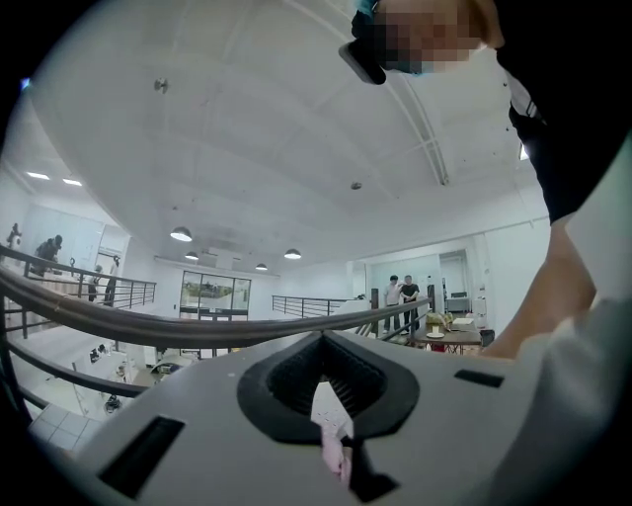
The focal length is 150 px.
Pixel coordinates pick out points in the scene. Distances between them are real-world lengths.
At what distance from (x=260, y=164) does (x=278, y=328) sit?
3240mm

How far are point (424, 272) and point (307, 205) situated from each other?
4177 millimetres

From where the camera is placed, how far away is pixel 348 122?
6.059 feet

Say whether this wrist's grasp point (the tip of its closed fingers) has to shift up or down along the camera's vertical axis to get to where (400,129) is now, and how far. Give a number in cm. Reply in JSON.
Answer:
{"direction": "up", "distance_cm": 207.9}

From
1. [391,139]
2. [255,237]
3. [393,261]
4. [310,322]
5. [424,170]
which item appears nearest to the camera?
[310,322]

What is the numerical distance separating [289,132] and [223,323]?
2813 mm

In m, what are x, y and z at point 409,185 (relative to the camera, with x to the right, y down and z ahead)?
(2.196, -1.659, 3.072)

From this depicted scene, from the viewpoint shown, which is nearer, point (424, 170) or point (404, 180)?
point (424, 170)

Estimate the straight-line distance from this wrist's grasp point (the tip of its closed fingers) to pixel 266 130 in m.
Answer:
2.967

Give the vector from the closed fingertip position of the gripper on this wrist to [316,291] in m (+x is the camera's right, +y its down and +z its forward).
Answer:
(-0.061, 1.296, 5.228)

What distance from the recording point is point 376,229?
376.2 centimetres

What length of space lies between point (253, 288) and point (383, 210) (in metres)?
5.930

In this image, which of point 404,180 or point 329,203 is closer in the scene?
point 404,180

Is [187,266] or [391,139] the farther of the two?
[187,266]

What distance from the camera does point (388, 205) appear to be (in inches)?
142.09

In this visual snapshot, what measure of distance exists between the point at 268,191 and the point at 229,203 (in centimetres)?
130.1

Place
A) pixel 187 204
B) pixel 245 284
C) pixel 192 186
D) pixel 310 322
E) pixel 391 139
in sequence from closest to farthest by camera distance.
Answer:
pixel 310 322
pixel 391 139
pixel 192 186
pixel 187 204
pixel 245 284

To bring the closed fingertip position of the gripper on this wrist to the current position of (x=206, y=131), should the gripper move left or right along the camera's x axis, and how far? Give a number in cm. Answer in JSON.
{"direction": "left", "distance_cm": 195.4}

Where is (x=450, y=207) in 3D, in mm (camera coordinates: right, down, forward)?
(2866, -1019, 2508)

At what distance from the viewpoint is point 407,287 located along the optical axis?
3.764 m

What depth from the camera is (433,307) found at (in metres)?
2.437

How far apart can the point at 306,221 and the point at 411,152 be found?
11.683 ft

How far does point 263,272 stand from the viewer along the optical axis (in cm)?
654.0

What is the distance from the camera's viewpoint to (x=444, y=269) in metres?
4.361

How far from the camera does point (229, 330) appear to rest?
1.223 ft

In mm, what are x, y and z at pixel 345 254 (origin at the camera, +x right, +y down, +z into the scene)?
(812, 10, 4402)

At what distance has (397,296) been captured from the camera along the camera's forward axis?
13.028 ft
